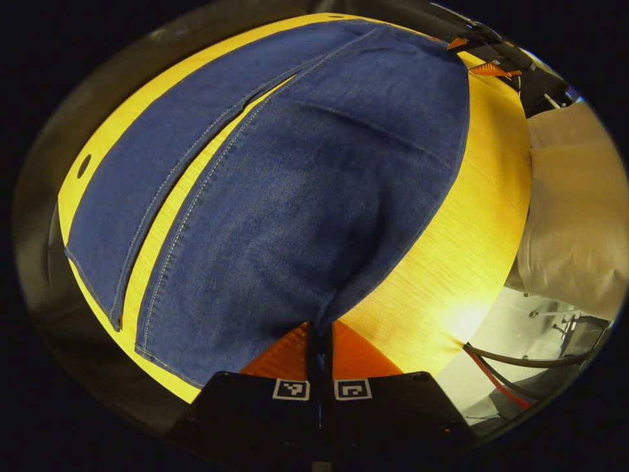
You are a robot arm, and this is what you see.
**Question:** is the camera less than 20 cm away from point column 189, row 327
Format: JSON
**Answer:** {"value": true}

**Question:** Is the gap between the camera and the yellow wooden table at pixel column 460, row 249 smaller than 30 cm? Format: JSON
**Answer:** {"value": true}

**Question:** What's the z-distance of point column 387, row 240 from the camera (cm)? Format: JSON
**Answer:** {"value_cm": 12.6}

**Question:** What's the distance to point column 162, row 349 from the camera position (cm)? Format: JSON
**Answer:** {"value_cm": 11.5}

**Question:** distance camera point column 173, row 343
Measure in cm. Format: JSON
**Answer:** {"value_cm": 11.7}

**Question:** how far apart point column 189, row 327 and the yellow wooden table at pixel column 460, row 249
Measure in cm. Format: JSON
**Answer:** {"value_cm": 20.9}

